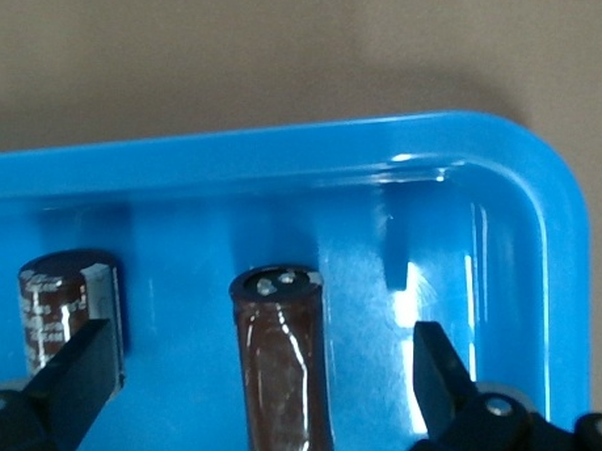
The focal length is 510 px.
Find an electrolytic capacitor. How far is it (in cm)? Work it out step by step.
Pixel: (287, 367)
Opposite edges: (241, 368), (324, 363)
Size in the image = √((324 - 241)² + (368 - 363)²) = 83 px
Actual size ≈ 2.5 cm
Depth = focal length × actual size / size in the image = 510 × 2.5 / 83 = 15.4 cm
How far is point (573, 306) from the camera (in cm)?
13.8
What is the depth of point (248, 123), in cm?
16.9
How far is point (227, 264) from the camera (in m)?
0.18
